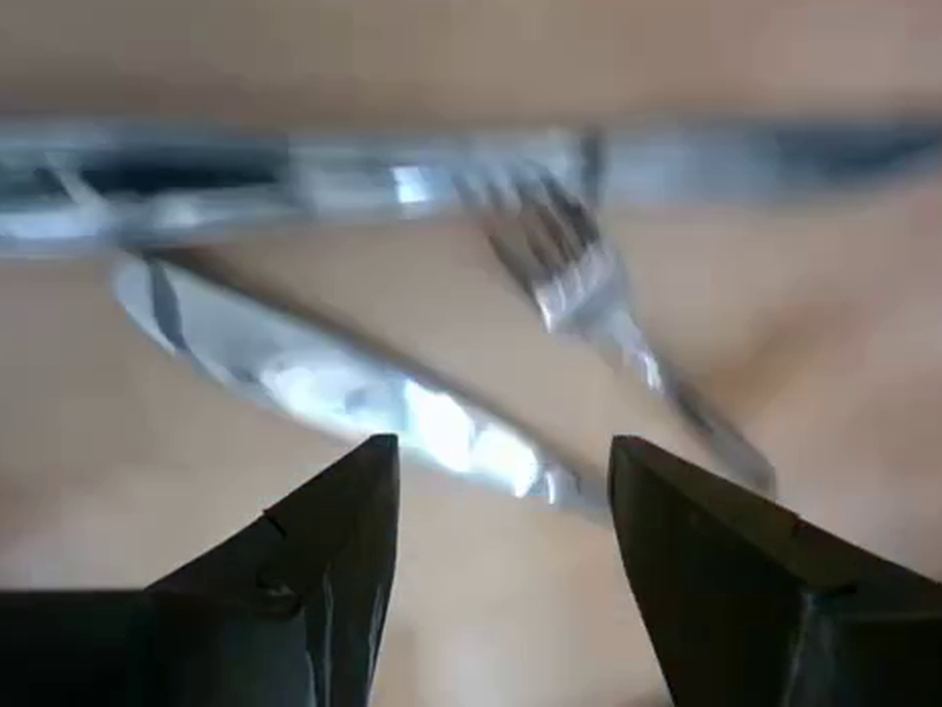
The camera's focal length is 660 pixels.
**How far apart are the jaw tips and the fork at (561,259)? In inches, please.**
approx 2.1 in

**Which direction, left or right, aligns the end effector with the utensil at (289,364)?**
It's left for the utensil at (289,364).

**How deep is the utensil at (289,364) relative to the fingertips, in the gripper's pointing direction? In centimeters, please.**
It's 3.0 cm.

